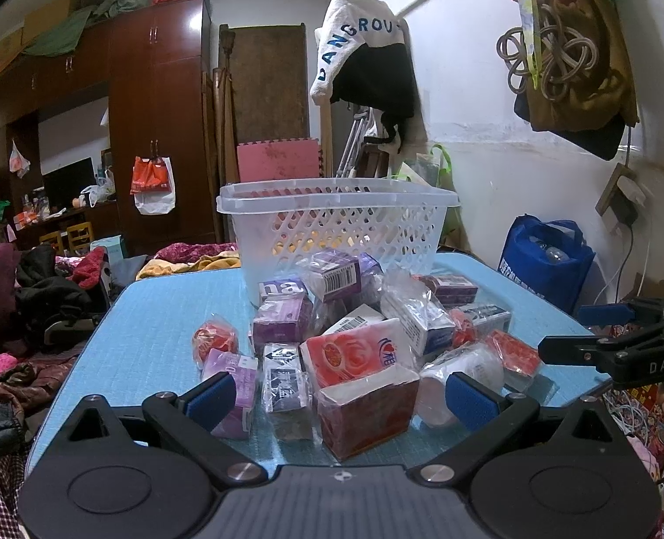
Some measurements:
Prompt: Next: the red ball-shaped packet at (215, 338) or the dark red box at (368, 414), which is closer to the camera?
Response: dark red box

Prompt: Find which of the blue table at (155, 336) and the white roll at (472, 361) lies farther from the camera.
Response: blue table

Prompt: What is the distance between the camera and the white basket at (335, 226), in mm? A rough figure will do. Digits only.
Response: 342

Prompt: What is the Euclidean distance between the blue table at (155, 336) and the white roll at (472, 361), in mm? A rough figure will do. Digits only.
Response: 304

Prompt: The pink tissue pack at (362, 351) and the surface at (572, 100): how much farther off is the second one, in mm? A rough figure will do. Digits only.
Response: 183

